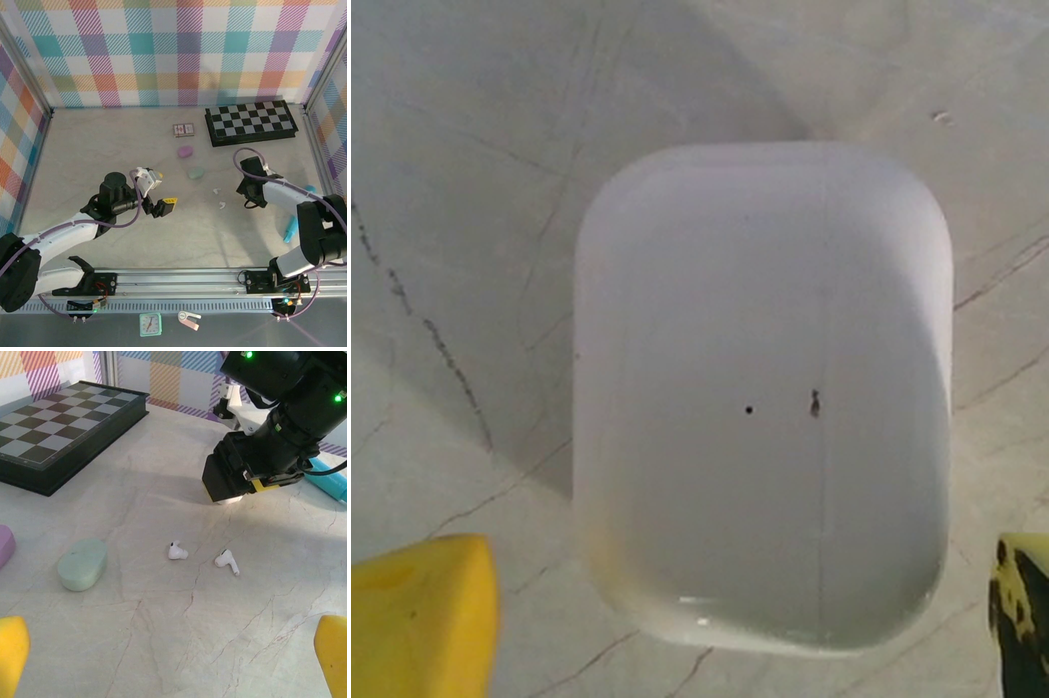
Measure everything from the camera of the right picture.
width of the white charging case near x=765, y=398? 1.5 inches
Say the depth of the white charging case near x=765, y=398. 2.9 inches
